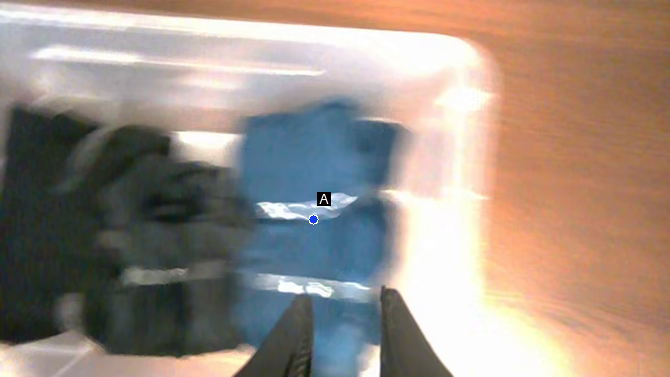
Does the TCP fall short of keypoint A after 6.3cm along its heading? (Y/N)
Y
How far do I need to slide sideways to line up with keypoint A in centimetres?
Left 1.4cm
